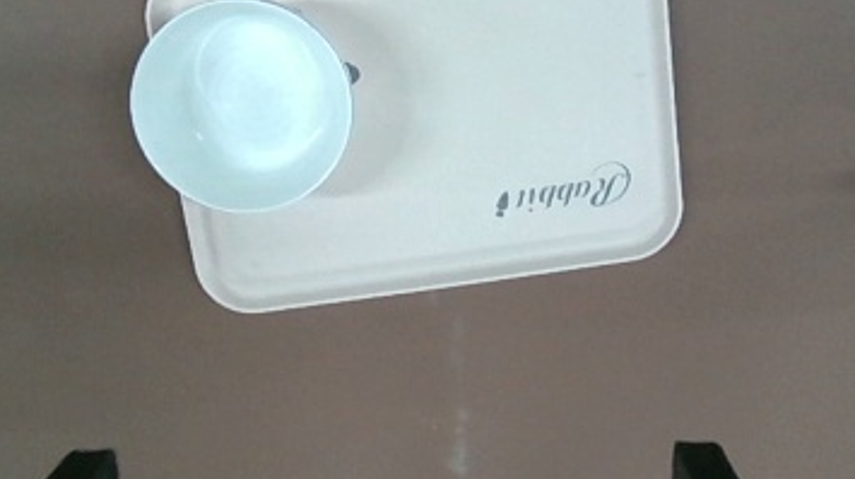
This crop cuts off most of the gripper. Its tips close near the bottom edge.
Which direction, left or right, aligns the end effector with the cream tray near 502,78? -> right
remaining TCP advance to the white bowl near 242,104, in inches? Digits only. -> 15.3
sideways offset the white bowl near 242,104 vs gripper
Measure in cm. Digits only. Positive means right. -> -11.9
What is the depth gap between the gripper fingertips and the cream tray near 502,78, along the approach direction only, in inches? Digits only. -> 16.3
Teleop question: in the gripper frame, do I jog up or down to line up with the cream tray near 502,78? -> up
